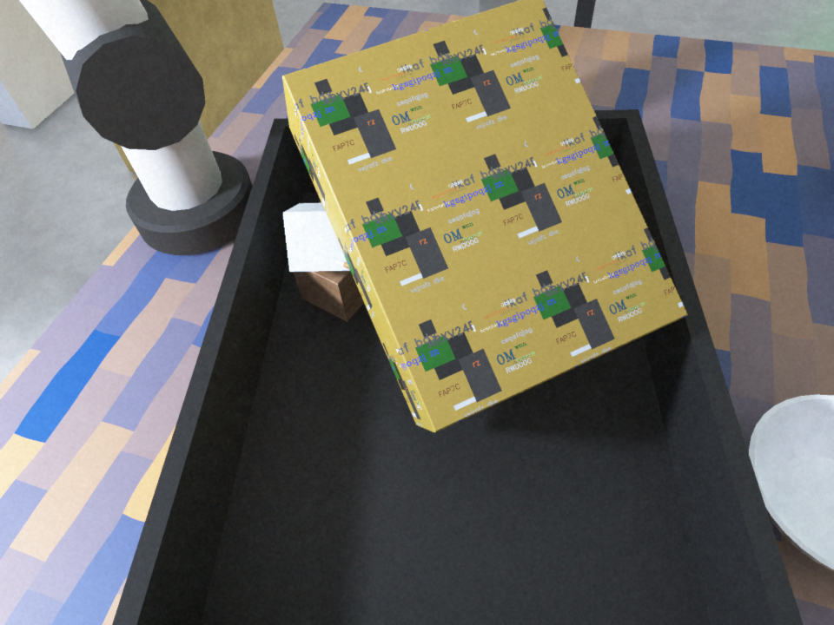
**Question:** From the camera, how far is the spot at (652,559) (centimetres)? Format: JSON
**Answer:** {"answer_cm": 33.2}

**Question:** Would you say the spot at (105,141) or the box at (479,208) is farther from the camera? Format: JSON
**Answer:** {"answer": "spot at (105,141)"}

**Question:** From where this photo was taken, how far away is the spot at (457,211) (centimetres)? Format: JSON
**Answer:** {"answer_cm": 31.0}

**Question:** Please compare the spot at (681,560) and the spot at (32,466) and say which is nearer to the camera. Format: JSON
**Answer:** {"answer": "spot at (681,560)"}

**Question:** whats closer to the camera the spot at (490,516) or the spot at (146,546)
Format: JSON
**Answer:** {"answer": "spot at (146,546)"}

